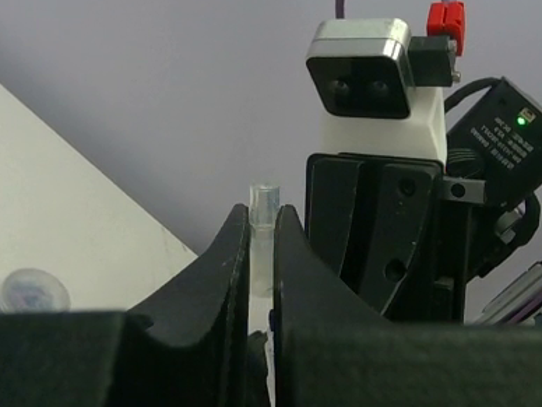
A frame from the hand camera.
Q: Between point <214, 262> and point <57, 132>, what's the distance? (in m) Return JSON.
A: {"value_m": 0.759}
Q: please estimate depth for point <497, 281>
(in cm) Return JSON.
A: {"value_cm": 74.7}
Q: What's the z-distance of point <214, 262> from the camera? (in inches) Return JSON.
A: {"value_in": 4.3}
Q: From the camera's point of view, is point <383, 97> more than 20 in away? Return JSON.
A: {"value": false}
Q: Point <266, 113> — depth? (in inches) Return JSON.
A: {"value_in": 28.9}
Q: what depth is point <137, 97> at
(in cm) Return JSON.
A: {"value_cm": 75.9}
